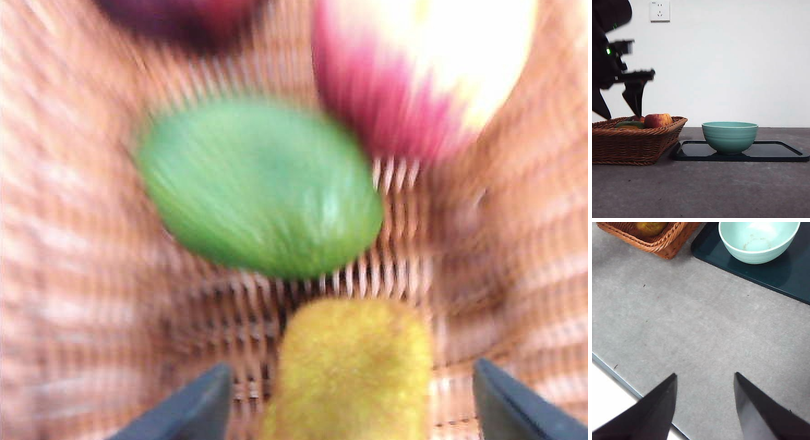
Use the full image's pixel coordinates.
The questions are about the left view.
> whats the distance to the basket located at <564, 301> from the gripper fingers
~8.8 cm
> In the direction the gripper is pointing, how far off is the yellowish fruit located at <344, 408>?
~1.1 cm
